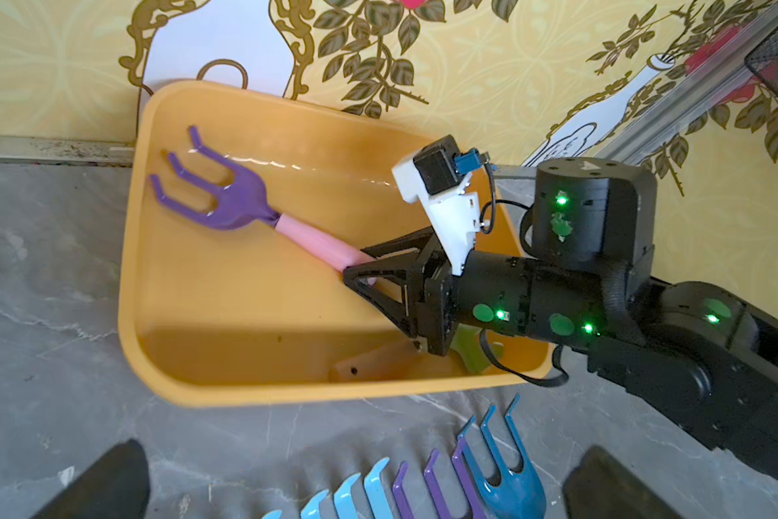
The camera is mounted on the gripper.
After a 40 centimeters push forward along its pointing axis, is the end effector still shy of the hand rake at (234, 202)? No
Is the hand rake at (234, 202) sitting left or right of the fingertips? Left
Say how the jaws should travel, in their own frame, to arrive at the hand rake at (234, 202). Left by 10.0 centimeters, down by 7.5 centimeters, forward by 29.0 centimeters
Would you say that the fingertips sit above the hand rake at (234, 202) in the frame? No
